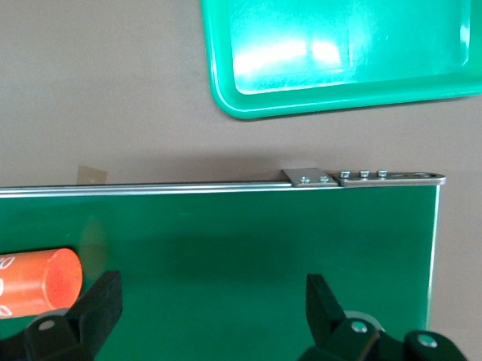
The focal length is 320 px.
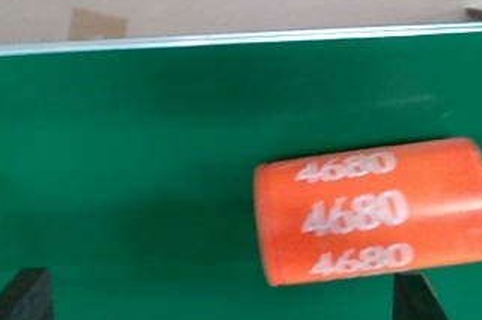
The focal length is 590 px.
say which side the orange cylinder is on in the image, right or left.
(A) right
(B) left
(A) right
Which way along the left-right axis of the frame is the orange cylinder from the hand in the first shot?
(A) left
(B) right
(A) left
